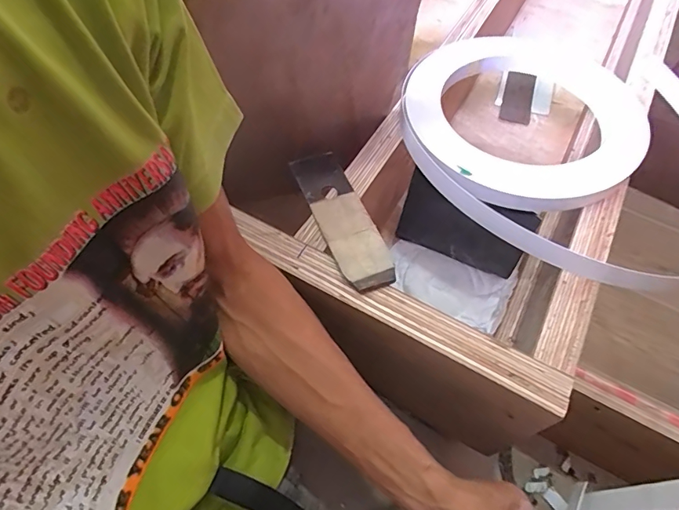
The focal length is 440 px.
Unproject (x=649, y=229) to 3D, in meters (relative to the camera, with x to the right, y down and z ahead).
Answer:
(0.697, -0.057, 1.000)

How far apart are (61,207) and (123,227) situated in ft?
0.127

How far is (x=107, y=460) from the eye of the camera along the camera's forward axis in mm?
294

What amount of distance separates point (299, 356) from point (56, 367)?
0.173m

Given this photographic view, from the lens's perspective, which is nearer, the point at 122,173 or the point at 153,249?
the point at 122,173

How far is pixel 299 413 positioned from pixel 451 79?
0.449 m

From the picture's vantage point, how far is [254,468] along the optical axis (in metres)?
0.389

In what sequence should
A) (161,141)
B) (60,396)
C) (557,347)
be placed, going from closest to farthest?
(161,141) < (60,396) < (557,347)

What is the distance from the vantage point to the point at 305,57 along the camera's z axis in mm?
417

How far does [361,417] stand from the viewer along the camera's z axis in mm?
362

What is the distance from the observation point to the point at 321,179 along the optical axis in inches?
18.64

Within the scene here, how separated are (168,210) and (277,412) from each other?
256 mm

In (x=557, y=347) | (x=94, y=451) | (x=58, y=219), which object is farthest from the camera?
(x=557, y=347)

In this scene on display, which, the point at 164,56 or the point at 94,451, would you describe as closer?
the point at 164,56

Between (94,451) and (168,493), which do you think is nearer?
(94,451)

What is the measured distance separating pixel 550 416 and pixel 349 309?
18.2 centimetres

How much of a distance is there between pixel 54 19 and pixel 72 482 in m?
0.257

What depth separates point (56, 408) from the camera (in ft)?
0.818

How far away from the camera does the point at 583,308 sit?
39.5 centimetres

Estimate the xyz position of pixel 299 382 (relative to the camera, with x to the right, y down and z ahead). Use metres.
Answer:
(-0.032, 0.103, 0.358)

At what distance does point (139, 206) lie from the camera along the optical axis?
231 mm

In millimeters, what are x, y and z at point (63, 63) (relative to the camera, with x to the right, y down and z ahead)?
(-111, -77, 178)

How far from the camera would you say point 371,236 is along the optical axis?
42.8 cm
